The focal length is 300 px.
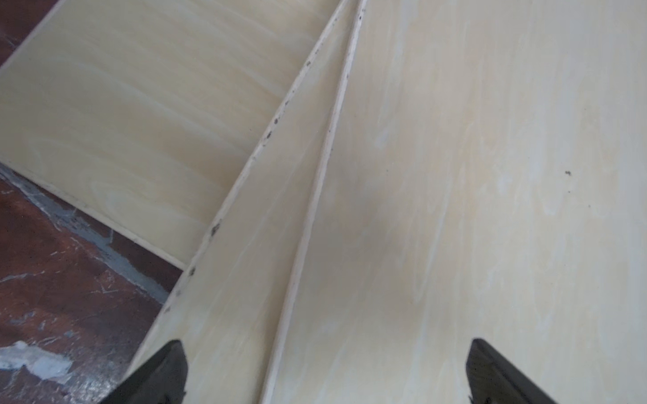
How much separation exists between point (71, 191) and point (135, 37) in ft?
0.249

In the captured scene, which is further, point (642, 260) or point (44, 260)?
point (642, 260)

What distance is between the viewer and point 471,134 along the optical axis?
15.2 centimetres

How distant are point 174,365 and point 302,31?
0.501ft

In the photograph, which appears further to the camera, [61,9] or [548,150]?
[548,150]

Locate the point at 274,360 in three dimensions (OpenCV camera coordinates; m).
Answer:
(-0.019, 0.058, 0.121)

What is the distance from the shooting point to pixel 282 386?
0.395ft

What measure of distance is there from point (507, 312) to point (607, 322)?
6.3cm

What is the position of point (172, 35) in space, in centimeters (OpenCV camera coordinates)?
(-7.7, -8.0, 14.9)

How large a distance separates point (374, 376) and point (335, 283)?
0.040m

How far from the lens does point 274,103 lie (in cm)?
15.7

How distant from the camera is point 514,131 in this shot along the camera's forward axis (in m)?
0.159

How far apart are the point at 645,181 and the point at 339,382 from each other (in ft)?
0.684

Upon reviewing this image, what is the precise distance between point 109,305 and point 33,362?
0.123ft

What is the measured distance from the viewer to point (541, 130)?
16.4 centimetres

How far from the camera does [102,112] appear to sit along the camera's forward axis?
0.468ft

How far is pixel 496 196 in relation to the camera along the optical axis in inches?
6.00

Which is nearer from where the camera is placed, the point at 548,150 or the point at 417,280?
the point at 417,280

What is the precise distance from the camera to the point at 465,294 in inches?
5.61

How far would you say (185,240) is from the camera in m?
0.147

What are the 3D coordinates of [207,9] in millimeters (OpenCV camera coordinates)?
(-60, -94, 152)
